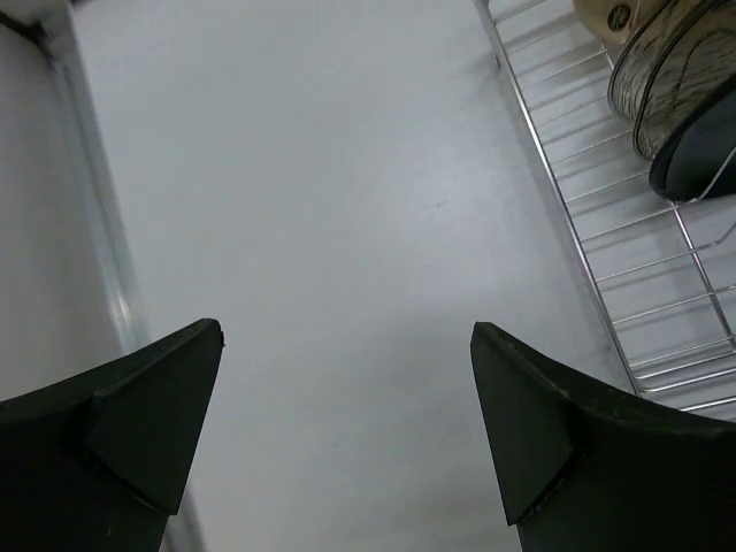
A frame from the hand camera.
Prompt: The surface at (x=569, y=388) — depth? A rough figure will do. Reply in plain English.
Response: It's roughly 9 centimetres from the lens.

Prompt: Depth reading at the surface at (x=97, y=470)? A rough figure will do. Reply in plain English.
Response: Close to 8 centimetres.

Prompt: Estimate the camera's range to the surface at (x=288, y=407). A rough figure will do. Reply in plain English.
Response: The surface at (x=288, y=407) sits about 38 centimetres away.

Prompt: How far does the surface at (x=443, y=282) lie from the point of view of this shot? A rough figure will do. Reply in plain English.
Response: 35 centimetres, roughly.

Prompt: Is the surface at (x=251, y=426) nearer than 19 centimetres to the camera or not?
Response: no

